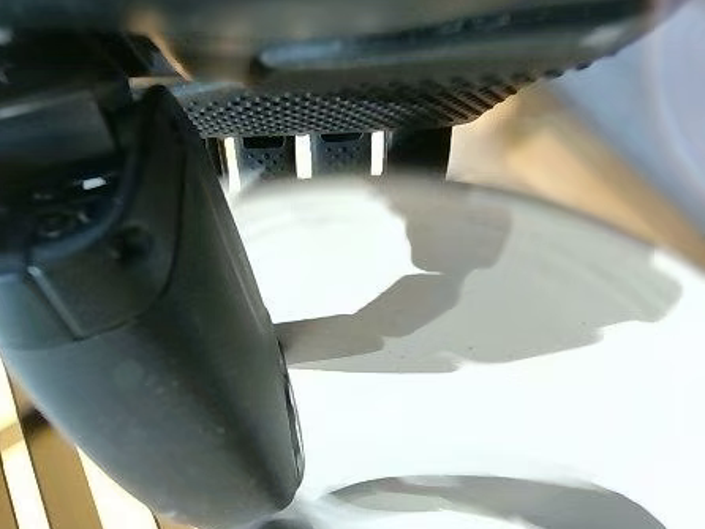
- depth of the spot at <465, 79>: 6.9 centimeters.
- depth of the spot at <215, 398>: 6.6 centimeters.
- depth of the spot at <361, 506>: 16.3 centimeters.
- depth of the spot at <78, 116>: 4.9 centimeters.
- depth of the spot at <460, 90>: 7.4 centimeters.
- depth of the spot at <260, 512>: 8.9 centimeters.
